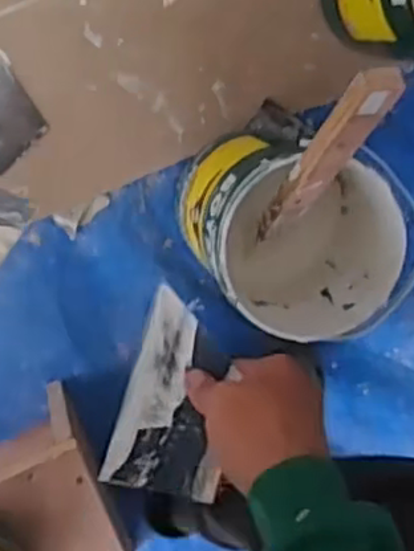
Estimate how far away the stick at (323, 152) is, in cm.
69.4
